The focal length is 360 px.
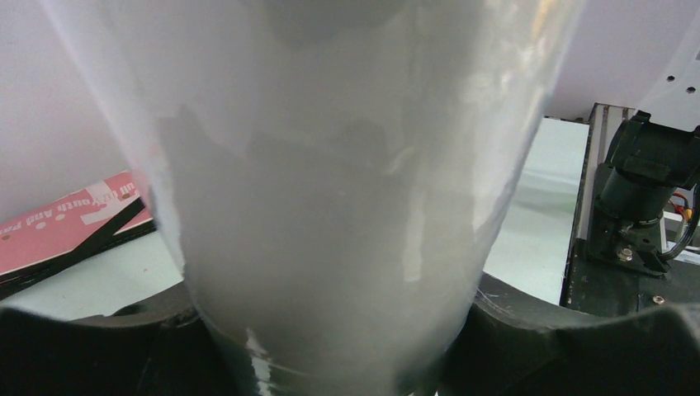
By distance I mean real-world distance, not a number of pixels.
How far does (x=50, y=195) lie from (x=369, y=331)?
2.341 ft

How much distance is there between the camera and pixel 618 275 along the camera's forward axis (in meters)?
0.385

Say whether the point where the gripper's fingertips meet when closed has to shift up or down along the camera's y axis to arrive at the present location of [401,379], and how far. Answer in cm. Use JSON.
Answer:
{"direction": "down", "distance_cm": 2.1}

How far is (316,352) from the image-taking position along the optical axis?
0.216 feet

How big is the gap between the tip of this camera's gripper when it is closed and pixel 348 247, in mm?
96

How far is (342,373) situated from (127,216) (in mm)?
550

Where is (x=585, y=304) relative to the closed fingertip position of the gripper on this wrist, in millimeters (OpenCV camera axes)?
(244, 91, 214)

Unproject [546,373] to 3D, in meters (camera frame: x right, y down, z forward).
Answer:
(0.032, 0.028, 0.057)

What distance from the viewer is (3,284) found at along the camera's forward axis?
44.1 centimetres

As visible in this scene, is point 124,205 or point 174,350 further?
point 124,205

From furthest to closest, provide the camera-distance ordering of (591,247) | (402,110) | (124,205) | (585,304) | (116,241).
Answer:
(124,205)
(116,241)
(591,247)
(585,304)
(402,110)

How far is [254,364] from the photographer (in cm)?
7.4

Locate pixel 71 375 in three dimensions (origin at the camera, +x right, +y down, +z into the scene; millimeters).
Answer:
(-36, 22, 45)

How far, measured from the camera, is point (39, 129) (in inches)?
21.27

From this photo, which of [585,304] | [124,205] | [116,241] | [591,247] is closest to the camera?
[585,304]

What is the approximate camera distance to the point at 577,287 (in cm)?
37.9

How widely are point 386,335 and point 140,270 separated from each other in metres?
0.481

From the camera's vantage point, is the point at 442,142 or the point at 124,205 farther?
the point at 124,205

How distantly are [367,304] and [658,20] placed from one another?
0.753 m

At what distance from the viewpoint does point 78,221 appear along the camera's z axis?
0.507 m

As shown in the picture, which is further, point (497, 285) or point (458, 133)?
point (497, 285)

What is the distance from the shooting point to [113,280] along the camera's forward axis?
443mm

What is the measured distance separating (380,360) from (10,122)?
68.3cm

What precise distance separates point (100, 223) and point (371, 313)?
576 mm

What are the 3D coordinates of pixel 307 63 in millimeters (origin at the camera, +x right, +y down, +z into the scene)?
(-5, -16, 41)

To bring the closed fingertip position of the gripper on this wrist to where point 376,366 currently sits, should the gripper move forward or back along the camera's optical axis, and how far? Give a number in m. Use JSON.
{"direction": "back", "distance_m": 0.080}

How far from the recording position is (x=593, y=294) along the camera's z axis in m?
0.370
